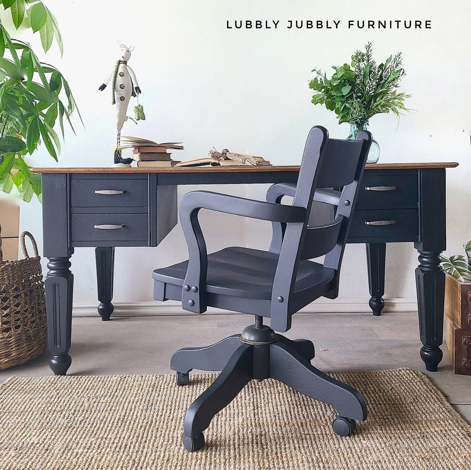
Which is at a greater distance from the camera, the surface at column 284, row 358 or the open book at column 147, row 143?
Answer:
the open book at column 147, row 143
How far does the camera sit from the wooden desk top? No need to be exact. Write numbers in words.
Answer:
two hundred sixty-five centimetres
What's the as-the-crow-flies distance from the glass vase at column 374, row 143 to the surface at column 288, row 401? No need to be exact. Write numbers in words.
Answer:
one hundred fifteen centimetres
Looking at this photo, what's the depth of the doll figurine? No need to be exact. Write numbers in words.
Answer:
two hundred ninety-five centimetres
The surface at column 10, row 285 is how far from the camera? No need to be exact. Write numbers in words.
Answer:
two hundred seventy-nine centimetres
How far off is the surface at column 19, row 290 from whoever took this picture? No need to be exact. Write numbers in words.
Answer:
two hundred eighty-three centimetres
